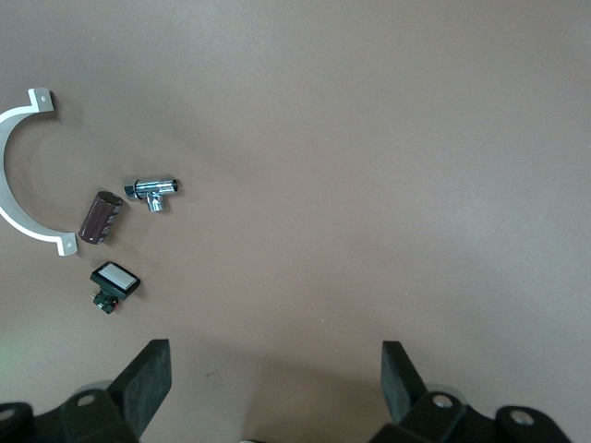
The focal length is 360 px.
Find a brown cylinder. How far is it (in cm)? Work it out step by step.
Position in the image: (100, 216)
Opposite edges: (88, 242), (113, 192)
Size in the image = √((113 - 88)² + (242 - 192)²) = 56 px
Physical size ≈ 6.7 cm
Depth = focal length · physical size / size in the image = 360 · 6.7 / 56 = 43.1 cm
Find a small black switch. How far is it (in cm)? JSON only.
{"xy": [114, 282], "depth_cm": 44.0}
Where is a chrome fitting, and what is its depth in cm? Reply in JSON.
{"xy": [155, 191], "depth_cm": 41.8}
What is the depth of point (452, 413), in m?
0.10
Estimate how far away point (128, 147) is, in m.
0.43
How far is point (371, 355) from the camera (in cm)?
46.5
